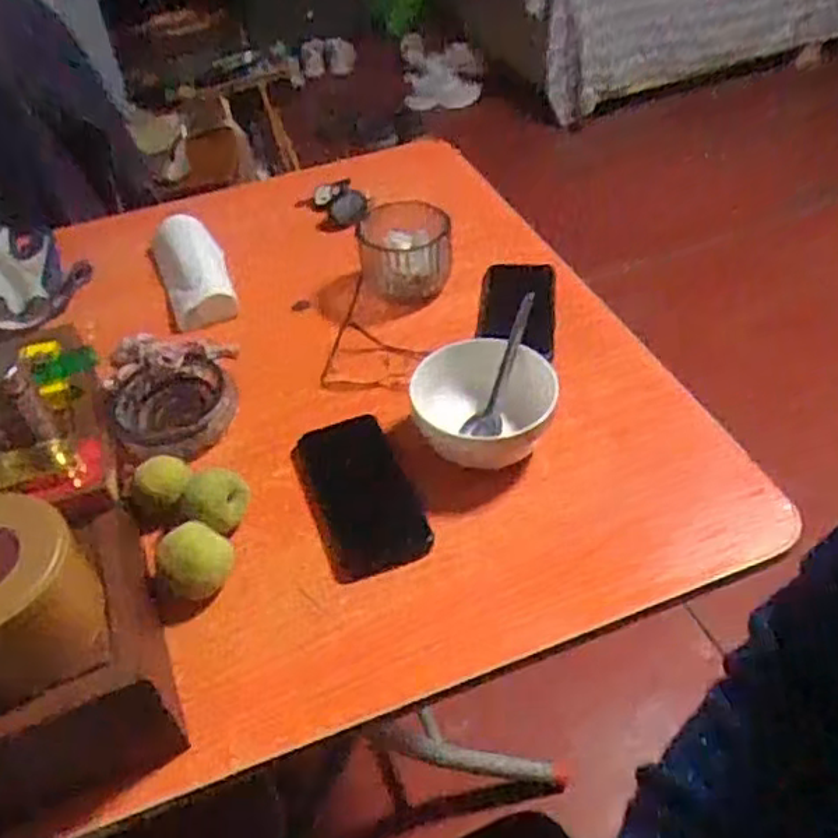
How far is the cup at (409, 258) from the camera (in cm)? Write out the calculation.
Endpoints: (404, 200), (404, 304)
Physical size: about 11.5 cm
Apparent size = 304 - 200 = 104 px
Focal length: about 830 px
Distance = focal length * physical size / apparent size = 830 * 11.5 / 104 = 91.8 cm
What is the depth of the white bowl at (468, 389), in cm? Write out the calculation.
Endpoints: (408, 394), (559, 394)
Physical size: about 13.5 cm
Apparent size = 559 - 408 = 151 px
Distance = focal length * physical size / apparent size = 830 * 13.5 / 151 = 74.2 cm
